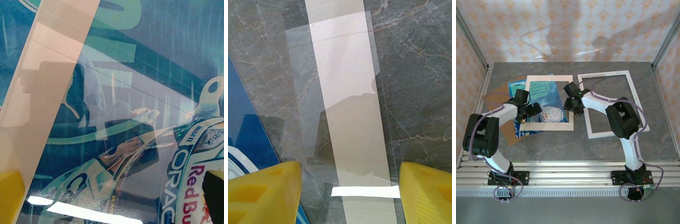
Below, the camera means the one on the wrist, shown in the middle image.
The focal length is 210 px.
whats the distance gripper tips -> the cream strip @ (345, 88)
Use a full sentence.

The gap from the gripper tips to the cream strip @ (345, 88) is around 37 millimeters.

